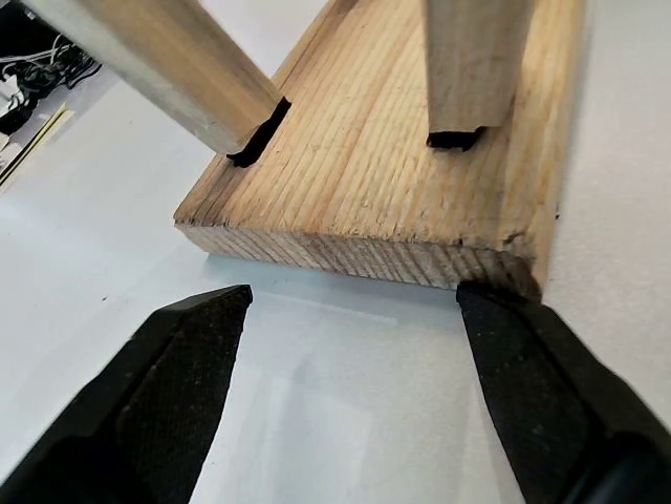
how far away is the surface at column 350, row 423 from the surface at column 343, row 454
0.8 cm.

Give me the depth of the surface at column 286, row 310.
12.5 cm.

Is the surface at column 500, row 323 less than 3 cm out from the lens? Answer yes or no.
No.

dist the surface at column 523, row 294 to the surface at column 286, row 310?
8.2 cm.

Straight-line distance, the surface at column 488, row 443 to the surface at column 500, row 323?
3.3 cm.

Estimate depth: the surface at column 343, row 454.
9.1 cm.

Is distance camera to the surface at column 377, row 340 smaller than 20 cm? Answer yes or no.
Yes.

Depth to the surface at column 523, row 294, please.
8.7 cm.

